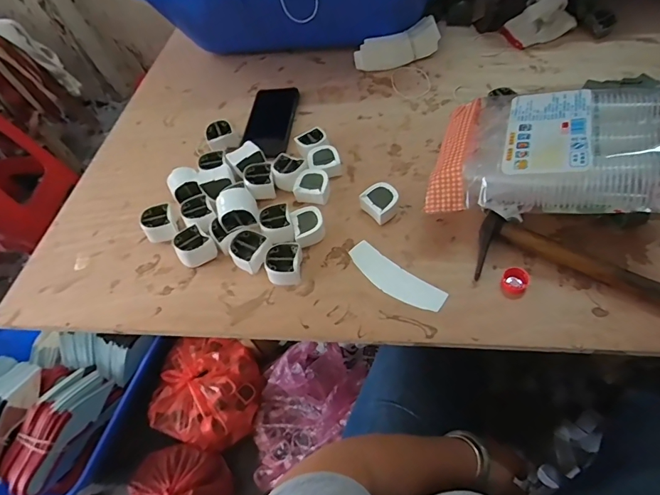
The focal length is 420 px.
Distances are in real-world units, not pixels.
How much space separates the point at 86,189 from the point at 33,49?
145.3 centimetres

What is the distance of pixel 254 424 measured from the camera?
1103mm

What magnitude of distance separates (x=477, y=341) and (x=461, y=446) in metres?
0.151

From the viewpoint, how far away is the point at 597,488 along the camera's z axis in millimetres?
483

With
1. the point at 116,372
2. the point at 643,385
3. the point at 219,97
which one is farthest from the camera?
the point at 116,372

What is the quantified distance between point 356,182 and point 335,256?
0.138 metres

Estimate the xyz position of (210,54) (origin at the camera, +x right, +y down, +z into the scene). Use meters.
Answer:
(-0.245, -0.403, 0.913)

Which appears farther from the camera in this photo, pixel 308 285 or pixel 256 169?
pixel 256 169

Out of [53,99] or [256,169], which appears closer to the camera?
[256,169]

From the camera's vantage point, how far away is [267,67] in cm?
85.3

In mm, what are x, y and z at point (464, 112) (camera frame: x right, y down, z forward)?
(191, -193, 583)

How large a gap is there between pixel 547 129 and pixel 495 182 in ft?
0.294

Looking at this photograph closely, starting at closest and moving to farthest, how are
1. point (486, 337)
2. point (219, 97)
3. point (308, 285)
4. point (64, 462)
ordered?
point (486, 337)
point (308, 285)
point (219, 97)
point (64, 462)

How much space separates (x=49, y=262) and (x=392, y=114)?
569mm

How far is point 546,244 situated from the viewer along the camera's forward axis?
1.615 ft

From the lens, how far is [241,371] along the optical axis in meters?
1.137

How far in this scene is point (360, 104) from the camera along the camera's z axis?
74.2 cm

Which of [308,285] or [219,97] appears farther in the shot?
[219,97]

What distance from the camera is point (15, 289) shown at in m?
0.639

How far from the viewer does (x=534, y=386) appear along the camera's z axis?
1.044 metres

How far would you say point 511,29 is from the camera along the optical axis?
0.784m

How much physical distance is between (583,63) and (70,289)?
2.852 feet

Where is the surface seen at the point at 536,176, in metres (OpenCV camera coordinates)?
(0.235, -0.081, 0.458)
